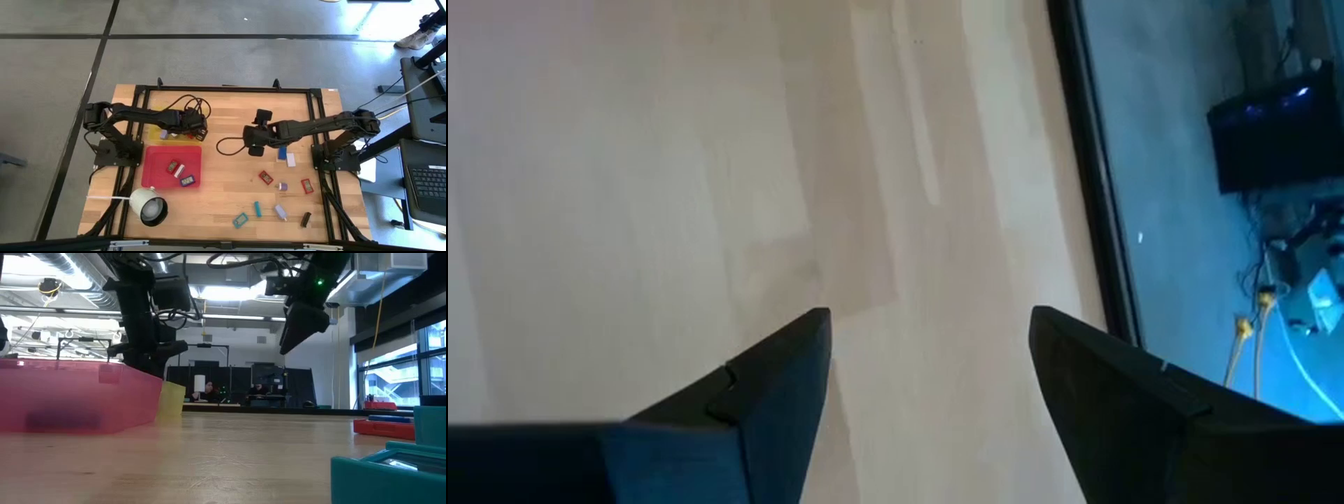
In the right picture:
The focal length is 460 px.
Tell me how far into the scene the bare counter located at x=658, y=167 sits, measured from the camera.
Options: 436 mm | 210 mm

210 mm

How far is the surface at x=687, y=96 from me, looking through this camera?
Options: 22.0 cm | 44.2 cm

22.0 cm

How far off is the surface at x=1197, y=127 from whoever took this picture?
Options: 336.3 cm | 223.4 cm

223.4 cm

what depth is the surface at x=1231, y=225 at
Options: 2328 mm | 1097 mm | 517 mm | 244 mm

2328 mm

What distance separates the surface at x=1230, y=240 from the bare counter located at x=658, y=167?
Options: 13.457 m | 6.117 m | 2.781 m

2.781 m

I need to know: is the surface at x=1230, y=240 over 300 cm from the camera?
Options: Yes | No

No

